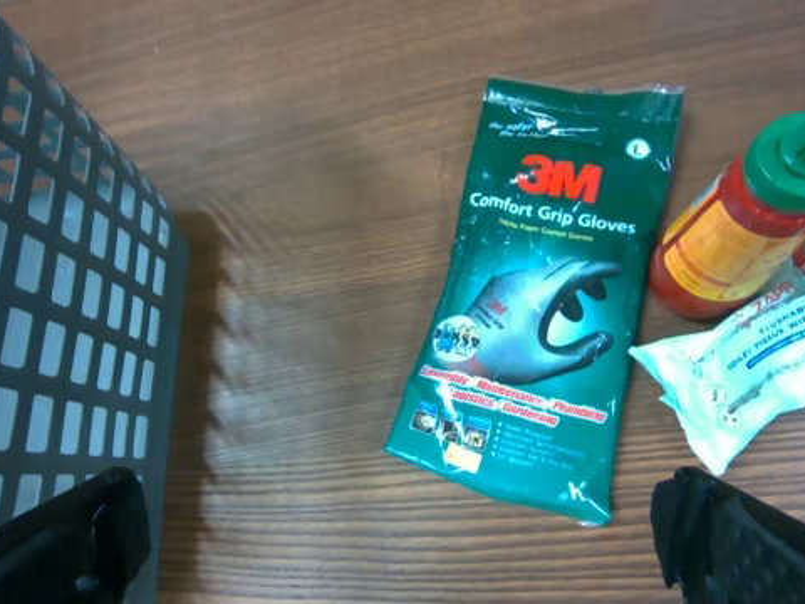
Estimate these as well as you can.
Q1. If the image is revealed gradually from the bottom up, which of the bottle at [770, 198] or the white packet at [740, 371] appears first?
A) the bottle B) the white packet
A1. B)

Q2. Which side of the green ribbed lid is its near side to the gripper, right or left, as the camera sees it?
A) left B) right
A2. A)

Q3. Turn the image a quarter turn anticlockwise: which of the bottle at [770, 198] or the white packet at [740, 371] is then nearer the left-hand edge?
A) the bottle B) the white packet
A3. A)

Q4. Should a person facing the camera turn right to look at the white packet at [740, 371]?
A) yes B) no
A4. B)

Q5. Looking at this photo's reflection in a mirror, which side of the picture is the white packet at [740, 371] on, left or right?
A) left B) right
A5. A)

